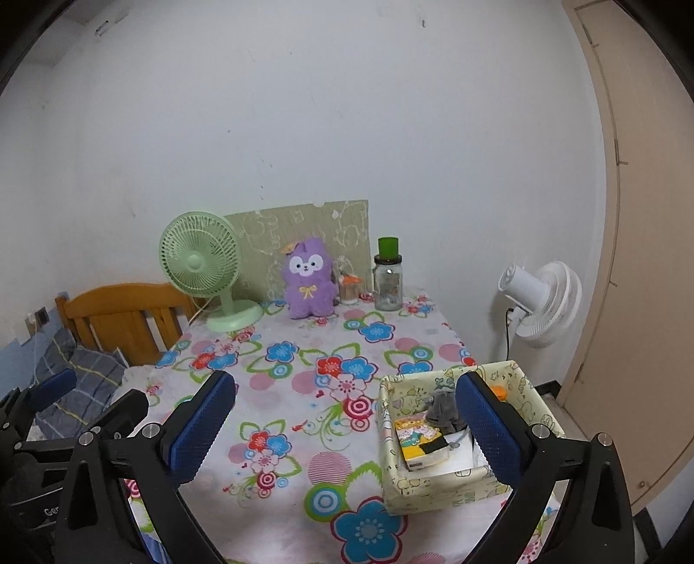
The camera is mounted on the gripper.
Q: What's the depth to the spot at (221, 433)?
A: That's 35 cm.
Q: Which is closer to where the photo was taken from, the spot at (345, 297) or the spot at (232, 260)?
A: The spot at (232, 260) is nearer the lens.
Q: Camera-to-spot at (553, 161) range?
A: Looks like 66 cm.
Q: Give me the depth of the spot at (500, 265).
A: 81 cm.
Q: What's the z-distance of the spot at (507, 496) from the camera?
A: That's 21 cm.
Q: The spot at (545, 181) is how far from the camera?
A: That's 69 cm.
